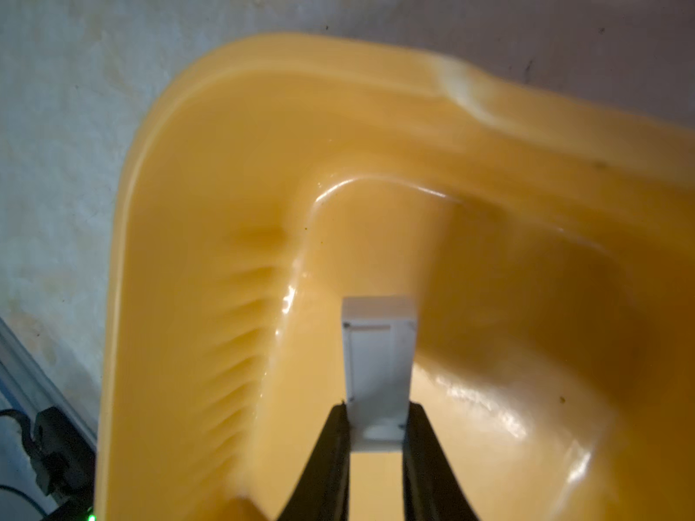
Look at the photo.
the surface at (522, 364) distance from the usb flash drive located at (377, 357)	59 mm
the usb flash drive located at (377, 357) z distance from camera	71 mm
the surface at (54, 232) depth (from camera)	218 mm
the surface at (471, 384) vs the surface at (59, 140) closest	the surface at (471, 384)
